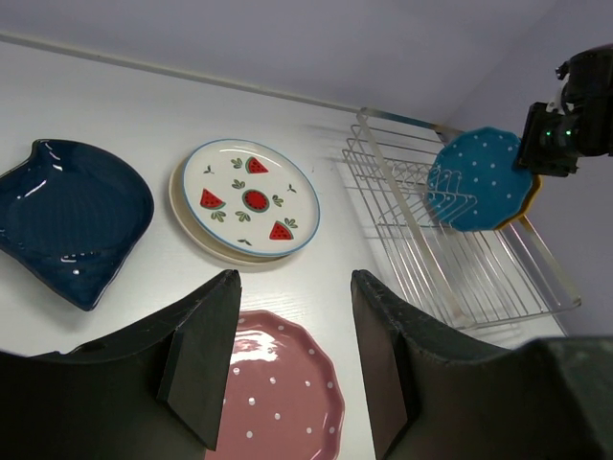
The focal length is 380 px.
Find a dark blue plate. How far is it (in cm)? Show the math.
Pixel: (72, 217)
Edges: (8, 171), (128, 253)
Size in pixels = √((128 − 8)² + (253 − 171)²) = 145 px
Real size ≈ 14.6 cm
Depth = focal length × real size / size in pixels = 380 × 14.6 / 145 = 38.3 cm
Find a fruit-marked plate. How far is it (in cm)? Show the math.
Pixel: (249, 195)
Edges: (199, 147), (300, 248)
Size in pixels = √((300 − 199)² + (248 − 147)²) = 143 px
Real size ≈ 20.1 cm
Depth = focal length × real size / size in pixels = 380 × 20.1 / 143 = 53.4 cm
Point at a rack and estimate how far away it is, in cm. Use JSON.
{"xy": [459, 259], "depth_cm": 71.9}
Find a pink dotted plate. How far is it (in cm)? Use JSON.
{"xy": [282, 402], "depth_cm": 40.3}
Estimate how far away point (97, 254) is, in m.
0.382
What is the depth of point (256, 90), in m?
0.737
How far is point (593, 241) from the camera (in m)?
0.743
